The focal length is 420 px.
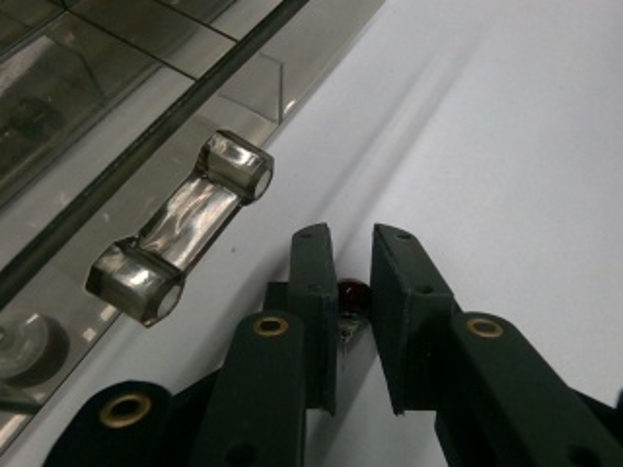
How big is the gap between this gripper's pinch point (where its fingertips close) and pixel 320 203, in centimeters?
2.5

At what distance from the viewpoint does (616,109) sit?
0.151 meters

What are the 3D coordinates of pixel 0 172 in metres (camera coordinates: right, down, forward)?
(-0.082, -0.016, 0.111)

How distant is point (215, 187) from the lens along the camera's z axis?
0.072m

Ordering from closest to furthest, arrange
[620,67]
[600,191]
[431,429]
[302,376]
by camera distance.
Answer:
[302,376], [431,429], [600,191], [620,67]

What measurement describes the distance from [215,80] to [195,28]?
11.7 centimetres

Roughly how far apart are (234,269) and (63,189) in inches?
2.33

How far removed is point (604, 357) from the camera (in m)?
0.111

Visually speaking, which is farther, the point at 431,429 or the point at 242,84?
the point at 242,84

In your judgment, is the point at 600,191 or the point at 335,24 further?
the point at 335,24

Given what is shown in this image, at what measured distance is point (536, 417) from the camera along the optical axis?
51mm

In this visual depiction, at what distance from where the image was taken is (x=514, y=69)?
0.522 ft

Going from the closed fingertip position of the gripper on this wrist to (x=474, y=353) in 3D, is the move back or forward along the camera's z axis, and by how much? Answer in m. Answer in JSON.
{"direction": "back", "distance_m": 0.050}

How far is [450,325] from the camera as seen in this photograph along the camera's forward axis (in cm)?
7.1

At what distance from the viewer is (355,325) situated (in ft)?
0.305

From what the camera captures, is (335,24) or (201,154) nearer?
(201,154)

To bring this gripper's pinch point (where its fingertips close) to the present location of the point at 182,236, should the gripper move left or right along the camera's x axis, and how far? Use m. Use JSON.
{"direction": "left", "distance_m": 0.031}

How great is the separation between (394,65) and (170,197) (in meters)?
0.119

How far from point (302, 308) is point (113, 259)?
3.3 centimetres

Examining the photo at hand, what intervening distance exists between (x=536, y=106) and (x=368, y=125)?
0.203 ft

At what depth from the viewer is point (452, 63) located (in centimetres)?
15.9

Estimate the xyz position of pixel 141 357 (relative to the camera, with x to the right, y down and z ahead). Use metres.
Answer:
(-0.043, 0.032, 0.108)

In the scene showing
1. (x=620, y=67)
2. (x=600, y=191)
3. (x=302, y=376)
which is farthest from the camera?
(x=620, y=67)

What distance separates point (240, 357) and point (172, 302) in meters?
0.013

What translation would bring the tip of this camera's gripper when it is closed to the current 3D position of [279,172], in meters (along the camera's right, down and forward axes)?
(-0.020, -0.027, 0.021)

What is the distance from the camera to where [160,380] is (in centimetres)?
10.5

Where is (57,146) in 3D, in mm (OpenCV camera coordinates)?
(-74, -25, 123)
